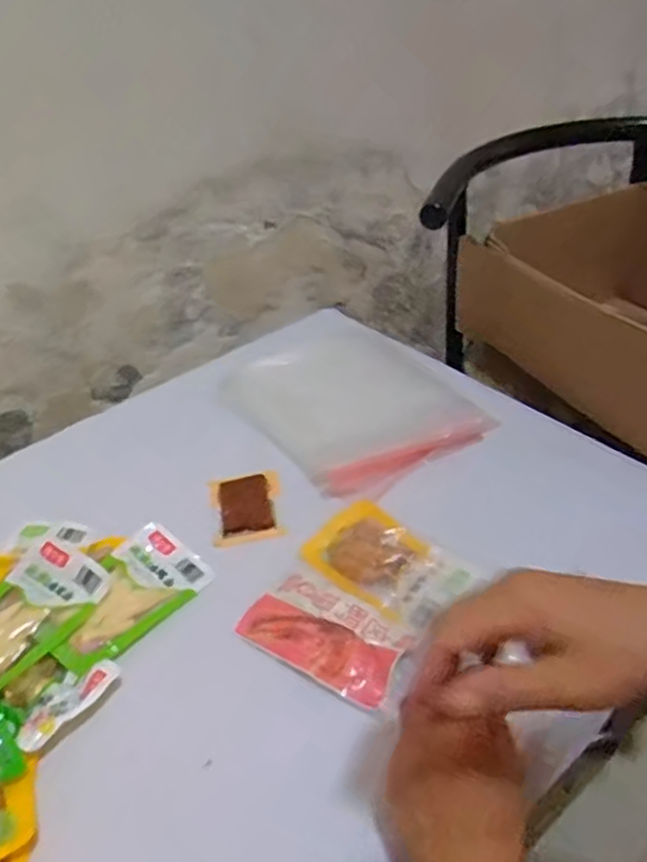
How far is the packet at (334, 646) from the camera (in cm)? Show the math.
Endpoints: (261, 596), (396, 681)
True span ≈ 12.4 cm
Span in the image = sqrt((396 - 261)^2 + (681 - 596)^2) = 160 px
Focal length ≈ 680 px
Depth = focal length * true span / span in the image = 680 * 12.4 / 160 = 52.7 cm
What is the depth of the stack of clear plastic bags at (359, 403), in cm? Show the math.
Endpoints: (225, 385), (494, 427)
True span ≈ 30.2 cm
Span in the image = sqrt((494 - 225)^2 + (427 - 385)^2) = 272 px
Depth = focal length * true span / span in the image = 680 * 30.2 / 272 = 75.5 cm
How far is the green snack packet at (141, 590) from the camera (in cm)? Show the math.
Endpoints: (57, 661), (184, 545)
True span ≈ 14.3 cm
Span in the image = sqrt((184 - 57)^2 + (661 - 545)^2) = 172 px
Depth = focal length * true span / span in the image = 680 * 14.3 / 172 = 56.5 cm
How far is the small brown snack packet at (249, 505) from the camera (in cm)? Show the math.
Endpoints: (244, 475), (244, 542)
True span ≈ 6.4 cm
Span in the image = 542 - 475 = 67 px
Depth = focal length * true span / span in the image = 680 * 6.4 / 67 = 65.0 cm
